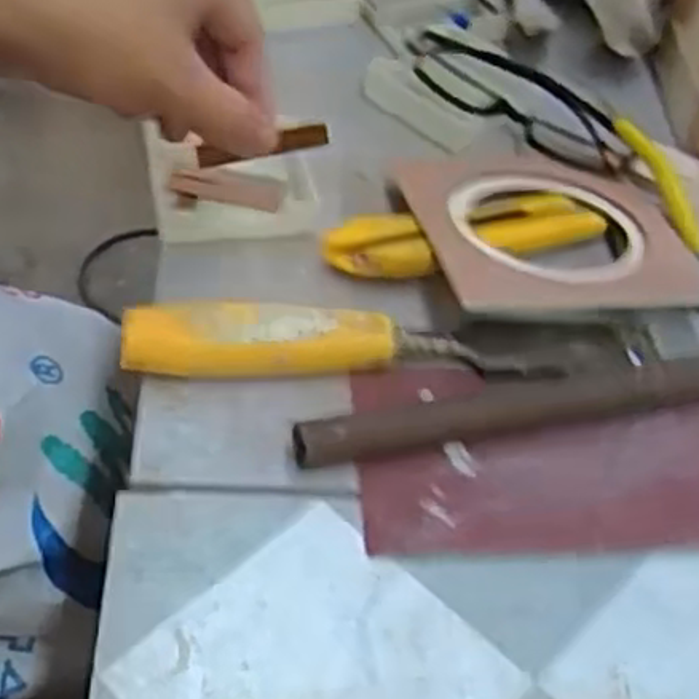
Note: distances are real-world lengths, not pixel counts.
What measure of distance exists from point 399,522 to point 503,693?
0.076m

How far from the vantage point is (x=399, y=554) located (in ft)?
1.289

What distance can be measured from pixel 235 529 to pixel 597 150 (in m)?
0.304

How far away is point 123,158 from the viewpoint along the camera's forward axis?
1727 millimetres

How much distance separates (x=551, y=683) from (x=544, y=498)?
0.261 feet

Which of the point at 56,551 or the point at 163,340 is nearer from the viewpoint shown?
the point at 163,340

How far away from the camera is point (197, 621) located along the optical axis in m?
0.366

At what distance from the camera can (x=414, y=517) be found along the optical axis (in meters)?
0.402

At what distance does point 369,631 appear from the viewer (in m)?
0.371

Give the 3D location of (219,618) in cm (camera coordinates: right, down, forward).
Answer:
(-4.6, 9.6, 36.9)

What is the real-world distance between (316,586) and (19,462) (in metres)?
0.505

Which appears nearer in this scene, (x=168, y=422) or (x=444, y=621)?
(x=444, y=621)

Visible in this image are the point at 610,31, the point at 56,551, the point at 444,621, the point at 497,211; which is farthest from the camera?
the point at 56,551

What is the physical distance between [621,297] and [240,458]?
0.184 m

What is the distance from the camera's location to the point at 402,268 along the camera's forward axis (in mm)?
481

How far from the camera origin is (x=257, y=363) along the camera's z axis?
43.8 centimetres

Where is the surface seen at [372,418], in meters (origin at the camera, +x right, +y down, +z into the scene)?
(0.009, 0.027, 0.409)

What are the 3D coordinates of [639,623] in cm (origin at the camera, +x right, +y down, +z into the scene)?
(10.7, 10.1, 38.1)

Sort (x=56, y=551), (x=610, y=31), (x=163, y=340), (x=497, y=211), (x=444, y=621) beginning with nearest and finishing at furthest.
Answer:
(x=444, y=621) < (x=163, y=340) < (x=497, y=211) < (x=610, y=31) < (x=56, y=551)

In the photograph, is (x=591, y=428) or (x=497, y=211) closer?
(x=591, y=428)

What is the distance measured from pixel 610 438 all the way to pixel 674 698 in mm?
115

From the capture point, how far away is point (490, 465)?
42.4 centimetres

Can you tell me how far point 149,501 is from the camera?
0.399 metres
